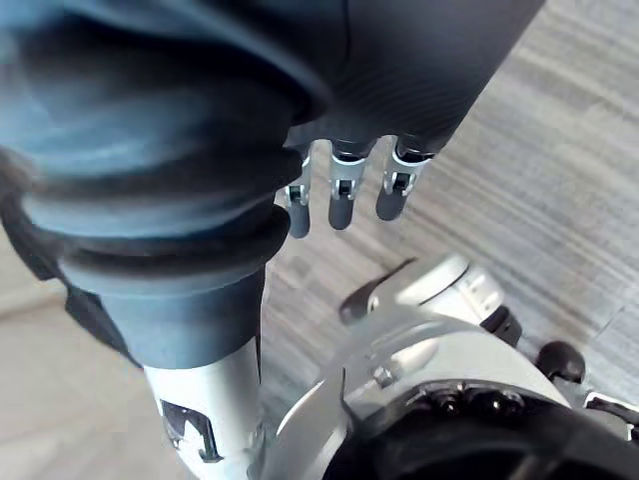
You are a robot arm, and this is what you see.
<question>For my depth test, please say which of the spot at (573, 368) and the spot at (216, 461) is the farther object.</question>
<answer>the spot at (573, 368)</answer>
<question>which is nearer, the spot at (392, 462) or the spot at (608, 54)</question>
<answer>the spot at (392, 462)</answer>
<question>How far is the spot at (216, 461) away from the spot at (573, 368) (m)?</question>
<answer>about 0.567 meters</answer>
